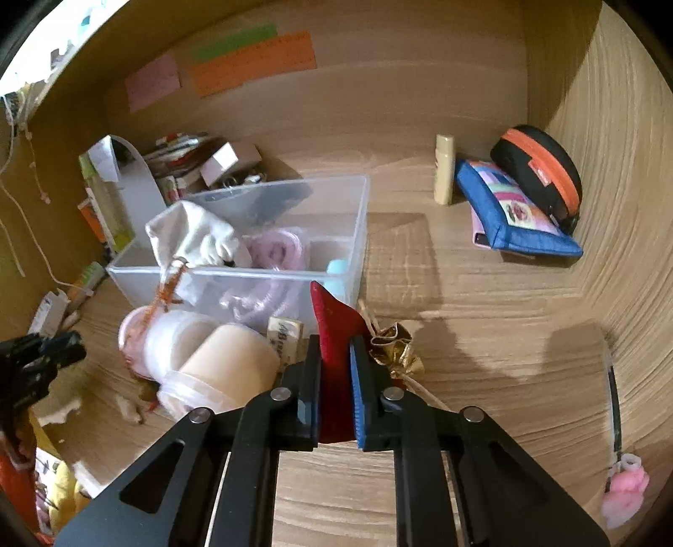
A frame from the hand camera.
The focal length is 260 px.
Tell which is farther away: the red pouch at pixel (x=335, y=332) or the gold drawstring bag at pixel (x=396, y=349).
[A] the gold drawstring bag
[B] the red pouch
A
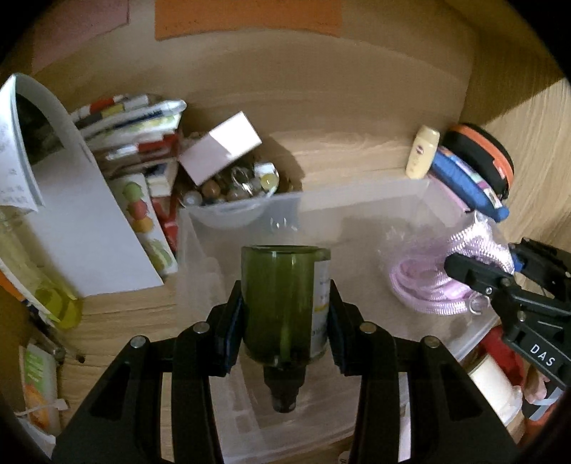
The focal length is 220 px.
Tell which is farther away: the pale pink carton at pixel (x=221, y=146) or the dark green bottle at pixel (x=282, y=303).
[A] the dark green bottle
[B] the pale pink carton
B
